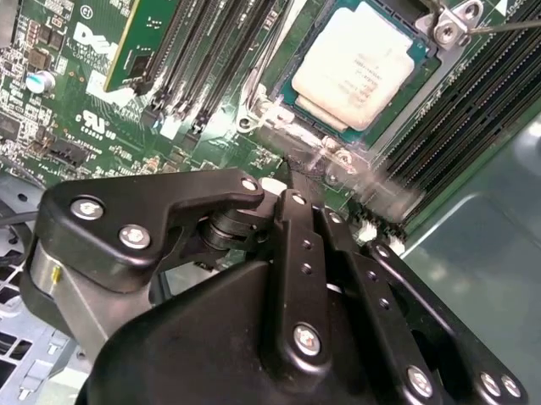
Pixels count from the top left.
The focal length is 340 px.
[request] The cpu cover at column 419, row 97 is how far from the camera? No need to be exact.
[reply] 16 centimetres
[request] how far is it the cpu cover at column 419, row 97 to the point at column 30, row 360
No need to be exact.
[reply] 24 centimetres
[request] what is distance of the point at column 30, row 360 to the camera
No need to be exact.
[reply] 18 centimetres
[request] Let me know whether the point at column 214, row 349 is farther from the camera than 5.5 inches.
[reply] No
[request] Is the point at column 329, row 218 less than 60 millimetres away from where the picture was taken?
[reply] No
